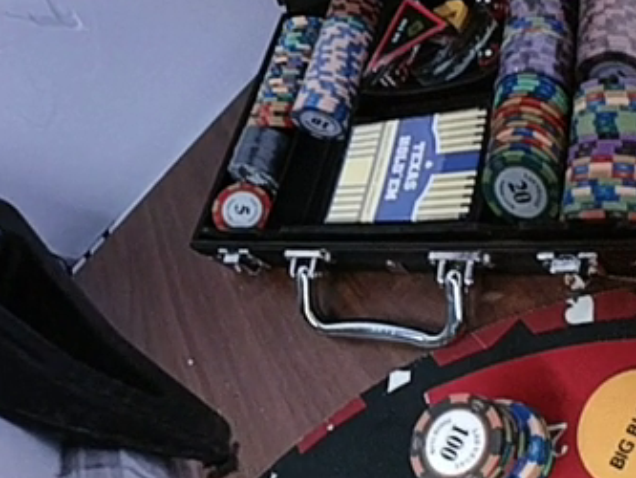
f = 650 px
1. Which one is closer to the lens, the orange disc at (x=635, y=429) or the open black case at (x=453, y=33), in this image?
The orange disc
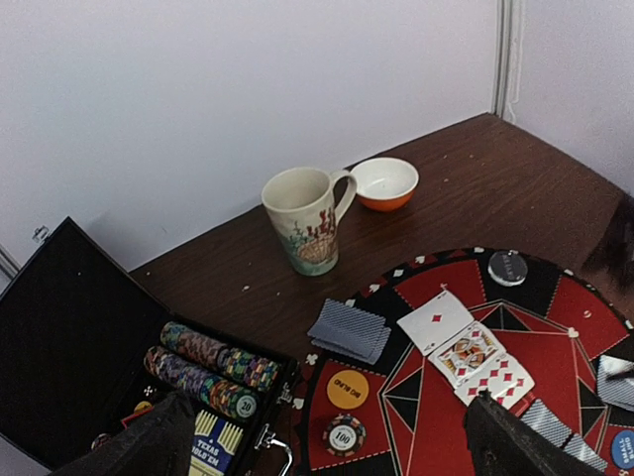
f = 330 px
2. Which one is closer to the lens, the small bowl at (x=384, y=182) or the mug at (x=305, y=218), in this image?
The mug
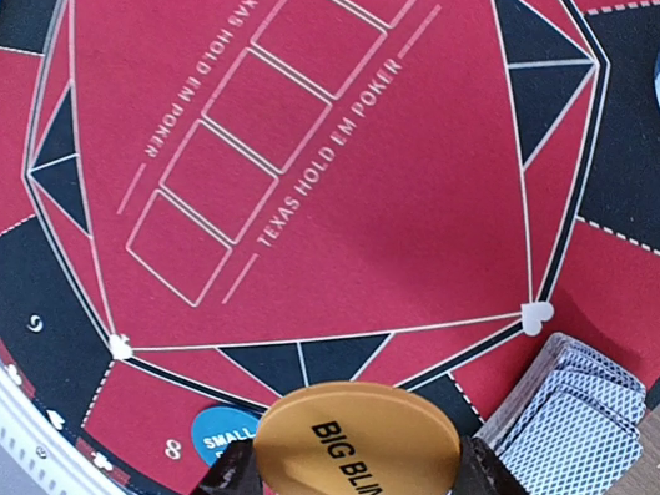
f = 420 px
3. Which one is closer to the lens, the spot at pixel (x=277, y=394) or the flat round orange disc at (x=358, y=445), in this image?
The flat round orange disc at (x=358, y=445)
